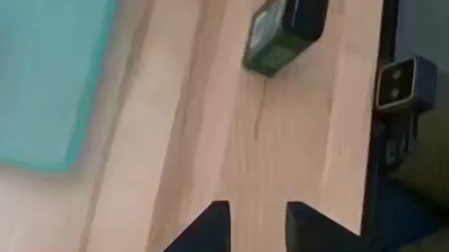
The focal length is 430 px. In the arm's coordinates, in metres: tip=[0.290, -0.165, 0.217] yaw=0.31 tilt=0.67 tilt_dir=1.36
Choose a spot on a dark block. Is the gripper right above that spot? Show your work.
Dark block: pixel (288, 0)
Going straight down, the gripper lands at: (118, 239)
Gap right in the image ~ 0.100 m
Gap up in the image ~ 0.168 m
Image right, in the arm's axes = (cos(yaw), sin(yaw)) = (cos(0.31), sin(0.31)) = (0.952, 0.305)
Image up, in the arm's axes = (-sin(yaw), cos(yaw)) = (-0.305, 0.952)
Move = gap right * image right + gap up * image up = 0.100 * (0.952, 0.305) + 0.168 * (-0.305, 0.952) = (0.044, 0.190) m
Target = tip + move = (0.290, -0.165) + (0.044, 0.190) = (0.334, 0.025) m
Length of the move = sqrt(0.044**2 + 0.190**2) = 0.195 m
Lined up (within 0.02 m)? 0.195 >= 0.02, so no
